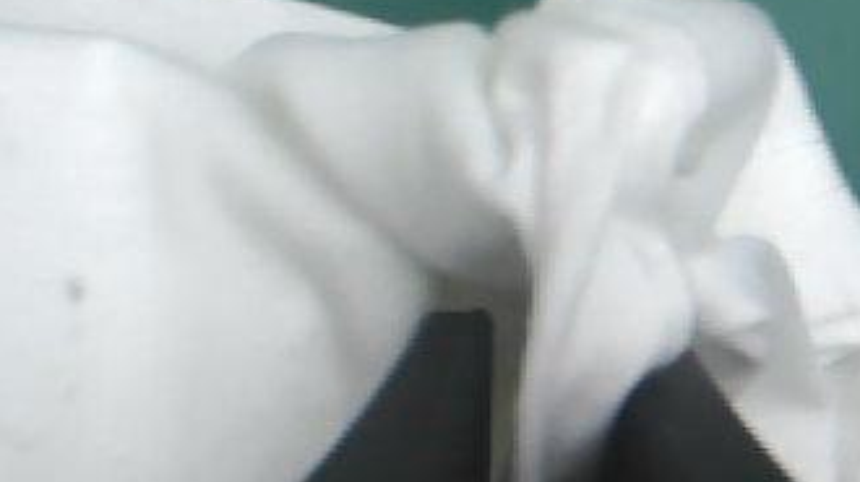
**Question:** On the wrist camera, does the arm need to shift up or down to be pointed dead at the white fabric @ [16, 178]?
**Answer:** Up

**Question:** Ignoring left-right and up-down, how far ahead of the fingers along the tool axis is the white fabric in centimeters?
**Answer:** 2.4 cm

**Question:** Please report the left/right offset of the white fabric from the gripper. I need it in centimeters.
**Answer:** 5.7 cm left

